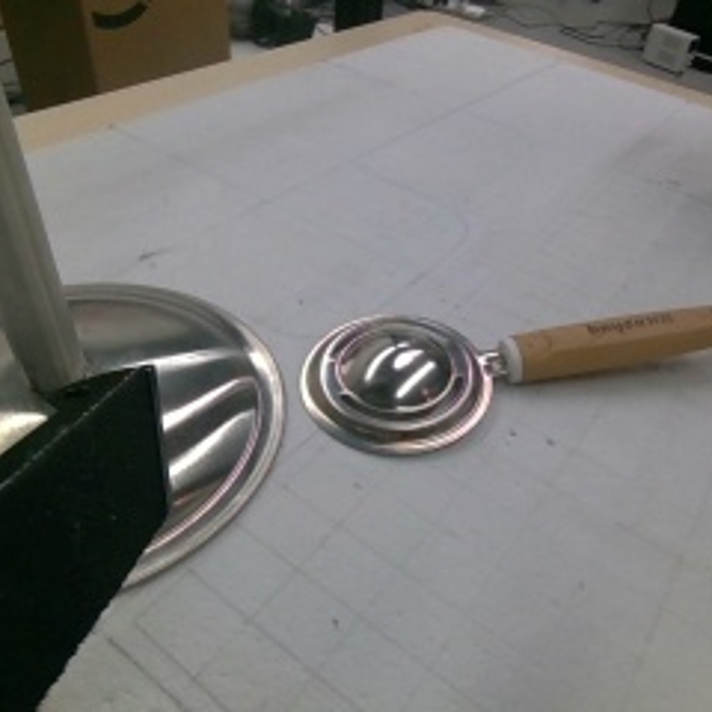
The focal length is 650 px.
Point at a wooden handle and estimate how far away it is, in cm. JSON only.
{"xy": [621, 342], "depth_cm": 26.2}
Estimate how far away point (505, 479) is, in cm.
22.7
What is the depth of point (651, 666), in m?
0.183
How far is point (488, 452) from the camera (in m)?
0.236
